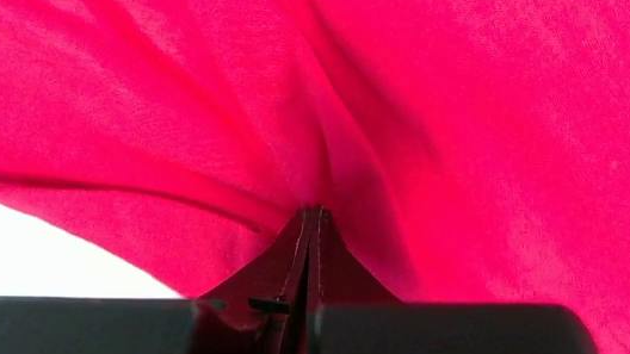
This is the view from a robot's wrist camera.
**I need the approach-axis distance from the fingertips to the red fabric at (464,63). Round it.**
0.03 m

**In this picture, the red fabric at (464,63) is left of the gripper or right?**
right

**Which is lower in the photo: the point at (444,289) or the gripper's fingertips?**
the point at (444,289)

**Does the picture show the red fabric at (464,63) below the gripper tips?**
no

